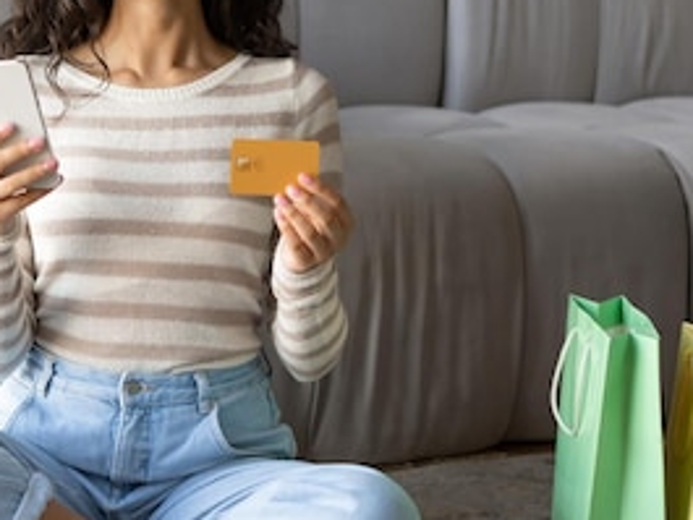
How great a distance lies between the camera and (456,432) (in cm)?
219

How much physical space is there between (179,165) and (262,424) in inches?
10.2

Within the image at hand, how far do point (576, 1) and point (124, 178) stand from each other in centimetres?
152

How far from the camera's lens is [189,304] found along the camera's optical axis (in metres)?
1.54

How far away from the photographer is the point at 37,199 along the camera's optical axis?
1481mm

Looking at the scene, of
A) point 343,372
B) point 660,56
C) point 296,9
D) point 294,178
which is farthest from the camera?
point 660,56

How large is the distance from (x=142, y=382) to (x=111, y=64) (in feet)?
1.01

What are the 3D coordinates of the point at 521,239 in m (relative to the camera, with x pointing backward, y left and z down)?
(-2.19, -0.22, -0.03)

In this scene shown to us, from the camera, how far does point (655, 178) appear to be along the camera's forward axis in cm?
229

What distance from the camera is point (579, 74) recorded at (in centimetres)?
290

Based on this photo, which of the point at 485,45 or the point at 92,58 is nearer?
the point at 92,58

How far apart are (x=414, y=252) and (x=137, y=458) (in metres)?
0.63

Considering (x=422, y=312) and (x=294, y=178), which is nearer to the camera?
(x=294, y=178)

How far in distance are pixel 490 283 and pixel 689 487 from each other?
0.68 m

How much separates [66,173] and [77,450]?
0.26 metres

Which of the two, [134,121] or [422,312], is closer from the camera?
[134,121]

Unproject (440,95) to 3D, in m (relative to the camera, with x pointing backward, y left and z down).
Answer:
(-2.79, -0.15, -0.27)

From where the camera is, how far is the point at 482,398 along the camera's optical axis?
7.19 ft

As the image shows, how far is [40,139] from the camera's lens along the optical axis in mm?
1403

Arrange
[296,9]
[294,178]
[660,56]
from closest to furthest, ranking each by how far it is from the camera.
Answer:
[294,178] < [296,9] < [660,56]

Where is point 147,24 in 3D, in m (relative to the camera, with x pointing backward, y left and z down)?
(-1.58, 0.19, -0.22)

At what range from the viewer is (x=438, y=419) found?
216 cm

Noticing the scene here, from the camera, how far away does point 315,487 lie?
1.44m
